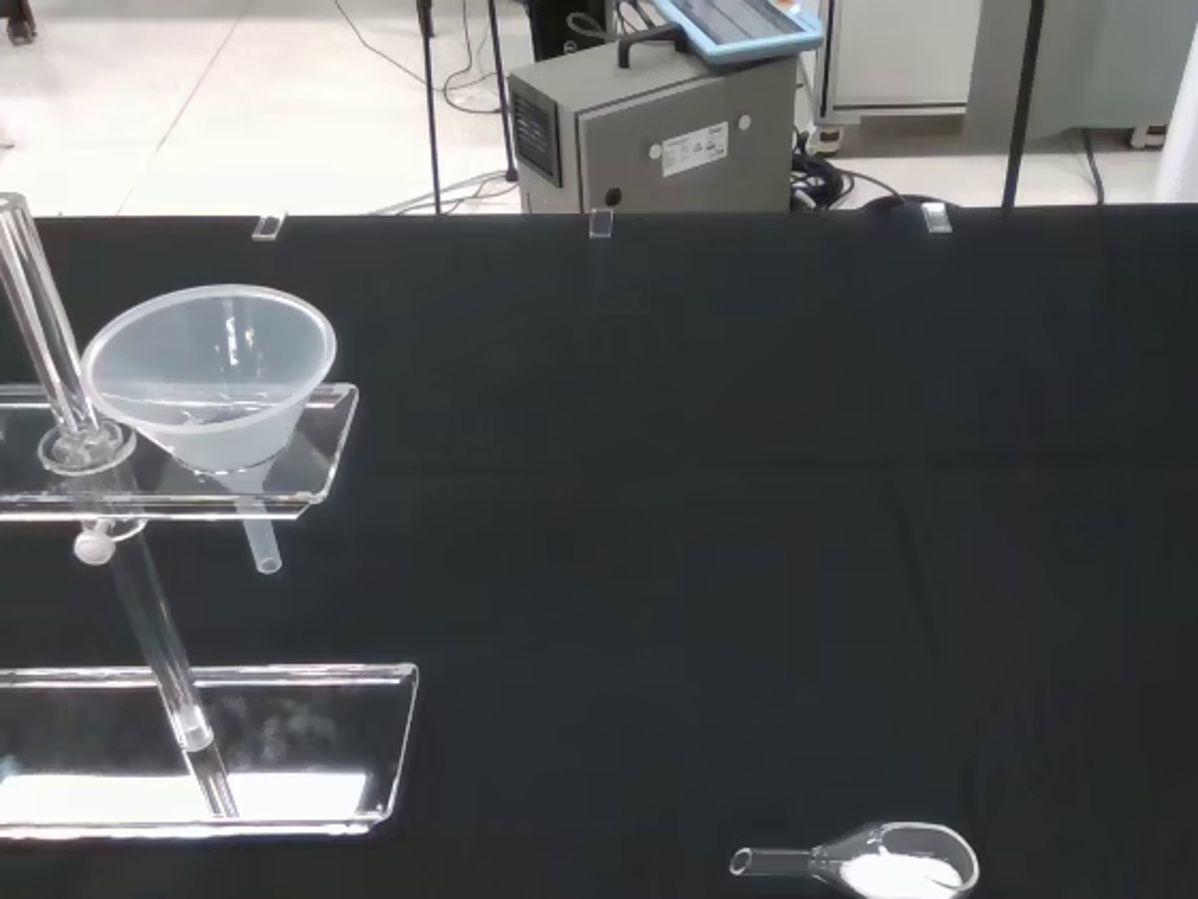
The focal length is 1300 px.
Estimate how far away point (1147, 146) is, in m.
2.66
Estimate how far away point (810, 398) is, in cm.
86.9
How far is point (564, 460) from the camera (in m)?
0.81
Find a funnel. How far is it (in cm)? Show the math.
Location: (210, 379)
Edges: (130, 310), (297, 417)
Size in the image = sqrt((297 - 130)^2 + (417 - 310)^2) = 198 px
Physical size ≈ 8.0 cm
Distance = focal length * physical size / size in the image = 1300 * 8.0 / 198 = 52.5 cm
